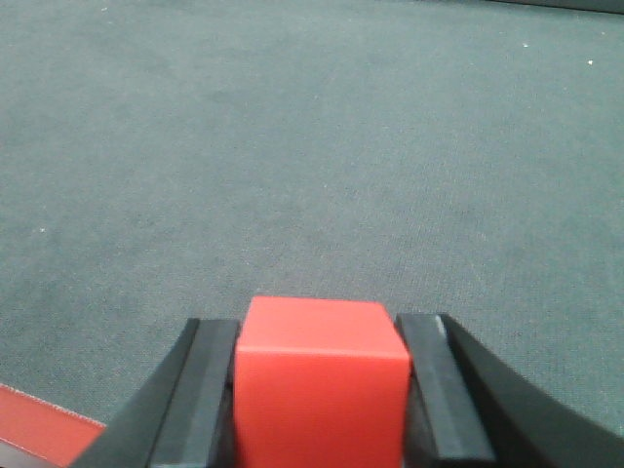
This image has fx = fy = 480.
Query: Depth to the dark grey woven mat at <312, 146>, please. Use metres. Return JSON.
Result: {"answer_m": 0.553}
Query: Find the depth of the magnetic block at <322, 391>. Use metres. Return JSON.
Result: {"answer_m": 0.094}
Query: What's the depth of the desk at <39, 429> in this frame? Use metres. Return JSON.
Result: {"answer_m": 0.318}
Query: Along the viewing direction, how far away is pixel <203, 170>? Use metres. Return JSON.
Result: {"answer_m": 0.525}
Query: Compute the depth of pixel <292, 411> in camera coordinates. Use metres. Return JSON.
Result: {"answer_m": 0.094}
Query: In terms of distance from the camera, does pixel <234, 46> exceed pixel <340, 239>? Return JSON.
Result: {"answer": true}
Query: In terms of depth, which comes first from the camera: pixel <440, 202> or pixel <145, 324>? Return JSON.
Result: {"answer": "pixel <145, 324>"}
